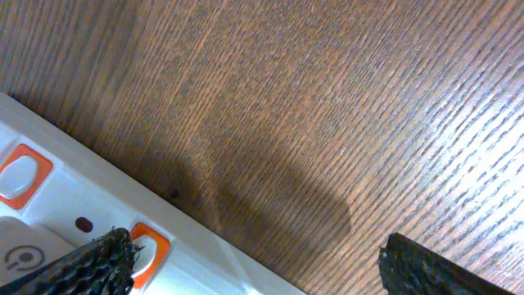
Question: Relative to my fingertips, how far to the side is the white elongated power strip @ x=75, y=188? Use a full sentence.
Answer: With respect to the gripper tips, the lateral displacement of the white elongated power strip @ x=75, y=188 is 6.8 cm to the left.

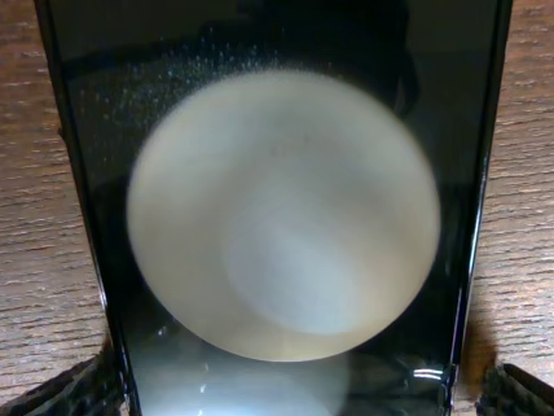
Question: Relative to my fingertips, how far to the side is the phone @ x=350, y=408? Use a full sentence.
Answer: With respect to the gripper tips, the lateral displacement of the phone @ x=350, y=408 is 1.0 cm to the right.

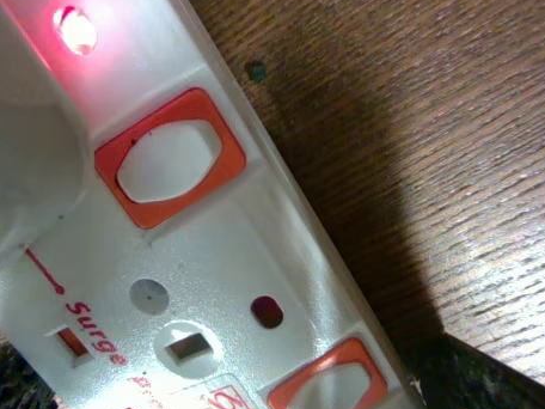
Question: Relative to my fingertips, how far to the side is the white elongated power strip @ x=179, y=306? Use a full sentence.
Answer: With respect to the gripper tips, the lateral displacement of the white elongated power strip @ x=179, y=306 is 1.1 cm to the left.

